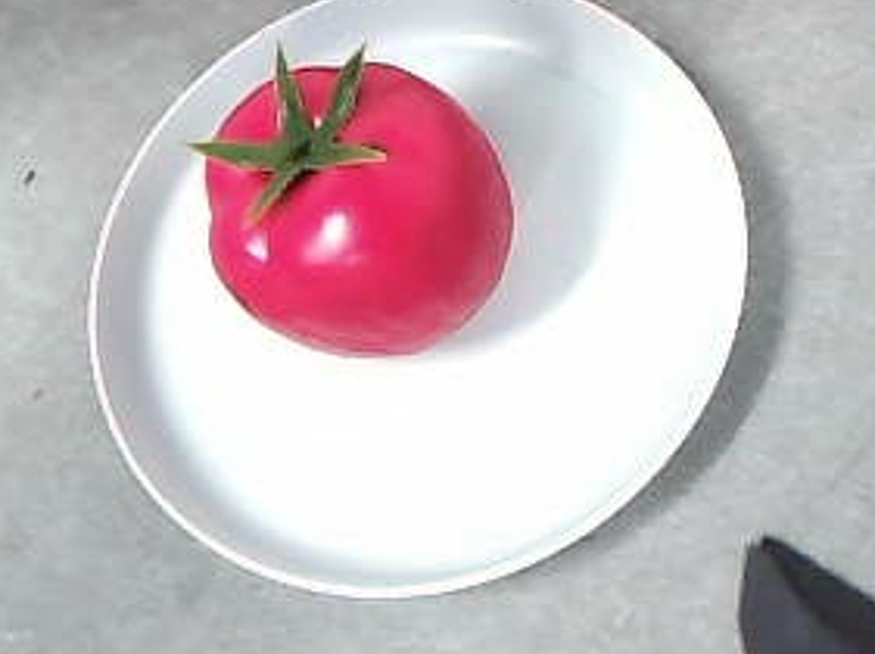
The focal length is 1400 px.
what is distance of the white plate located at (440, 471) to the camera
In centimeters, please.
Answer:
Looks like 37.3 centimeters.
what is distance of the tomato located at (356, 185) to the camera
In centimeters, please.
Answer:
Looks like 34.2 centimeters.
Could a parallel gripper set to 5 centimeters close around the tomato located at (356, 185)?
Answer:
Nope
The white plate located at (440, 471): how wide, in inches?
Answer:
7.3 inches or so.
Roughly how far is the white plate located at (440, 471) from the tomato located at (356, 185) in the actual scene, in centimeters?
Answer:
About 8.4 centimeters, straight-line.
